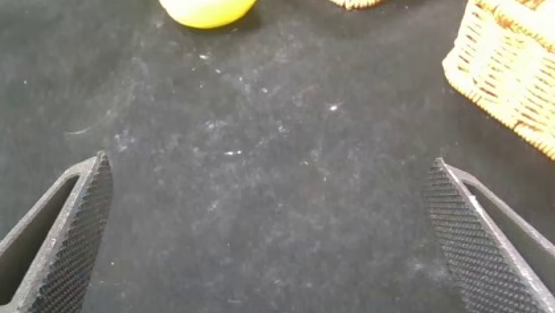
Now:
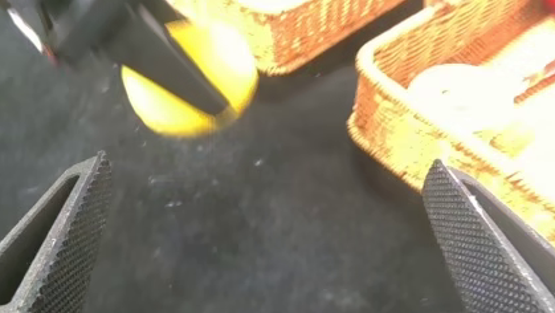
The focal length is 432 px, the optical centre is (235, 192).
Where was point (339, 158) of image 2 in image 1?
[433, 104]
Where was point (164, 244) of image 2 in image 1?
[223, 196]
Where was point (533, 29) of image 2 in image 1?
out of view
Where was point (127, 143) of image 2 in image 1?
[183, 83]
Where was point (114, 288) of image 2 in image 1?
[165, 242]
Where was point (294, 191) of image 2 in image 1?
[376, 141]
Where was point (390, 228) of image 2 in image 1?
[496, 189]
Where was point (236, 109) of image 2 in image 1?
moved
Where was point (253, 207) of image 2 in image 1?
[327, 158]
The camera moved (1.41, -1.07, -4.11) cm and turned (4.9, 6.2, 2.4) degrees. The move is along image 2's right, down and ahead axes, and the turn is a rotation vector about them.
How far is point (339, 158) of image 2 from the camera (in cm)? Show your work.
Match in image 1: (433, 104)
Lens distortion: small
With the camera's turn undone = (433, 104) rotated by (-4.9, -6.2, -2.4) degrees = (374, 138)
Disparity in x = 374 - 339 = 35 px
Pixels from centre = 374 - 235 = 139 px
Depth = (focal length × move right - pixels from centre × move ahead) / disparity = (432 × 1.41 - 139 × (-4.11)) / 35 = (609.12 - (-571.29)) / 35 = 1180.41 / 35 = 33.7 cm
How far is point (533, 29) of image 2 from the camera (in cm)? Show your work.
Match in image 1: out of view, so can't triangulate
Depth ≈ 38.3 cm
